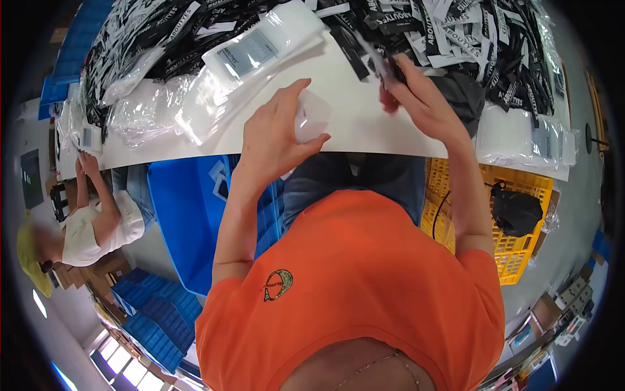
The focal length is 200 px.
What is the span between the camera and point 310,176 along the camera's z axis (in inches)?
21.43

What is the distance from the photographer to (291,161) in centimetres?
25.8

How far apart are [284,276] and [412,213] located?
388 millimetres

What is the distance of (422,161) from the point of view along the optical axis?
1.572 ft

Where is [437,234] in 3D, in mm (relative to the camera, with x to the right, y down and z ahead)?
(509, 158, 686)

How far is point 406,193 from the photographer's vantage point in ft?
1.503

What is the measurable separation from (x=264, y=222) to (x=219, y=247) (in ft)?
1.493

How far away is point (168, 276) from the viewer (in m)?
1.683

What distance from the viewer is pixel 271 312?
0.621ft

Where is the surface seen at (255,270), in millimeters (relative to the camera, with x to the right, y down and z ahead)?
(-80, 104, 259)

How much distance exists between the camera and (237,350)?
15.6 cm

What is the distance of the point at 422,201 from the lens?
49.5cm

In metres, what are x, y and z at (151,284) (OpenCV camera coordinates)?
(-1.820, 1.005, 1.546)

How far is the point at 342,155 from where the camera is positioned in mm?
565
